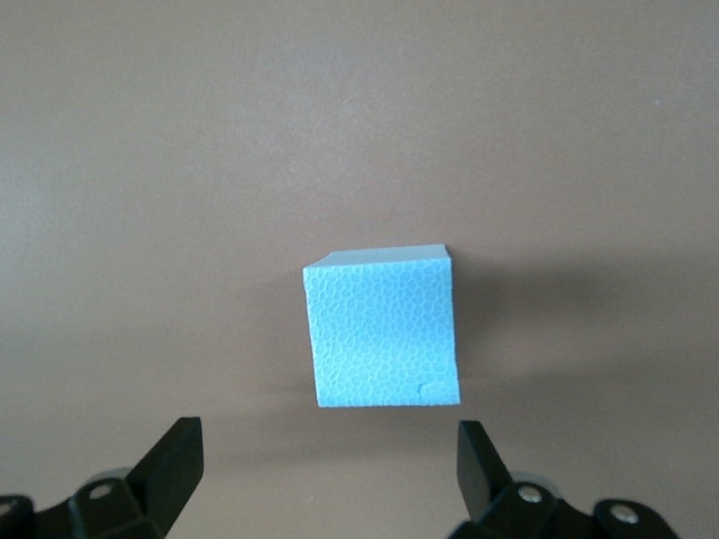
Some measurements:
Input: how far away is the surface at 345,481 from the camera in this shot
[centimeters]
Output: 25.2 cm
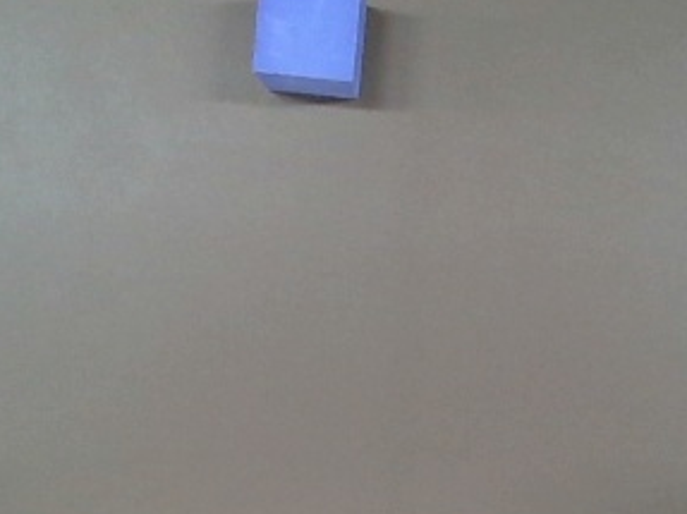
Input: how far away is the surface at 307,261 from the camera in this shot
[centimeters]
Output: 61.7 cm
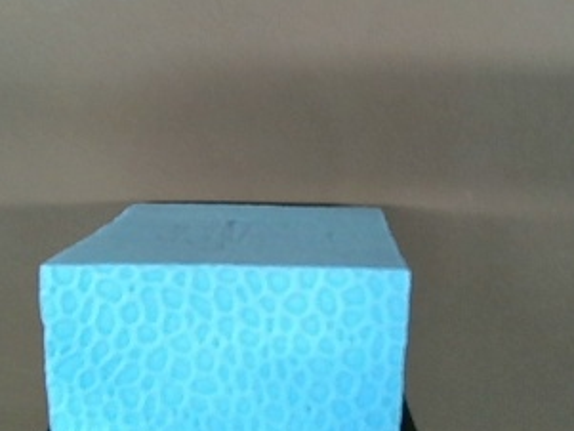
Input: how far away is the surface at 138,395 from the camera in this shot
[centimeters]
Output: 12.7 cm
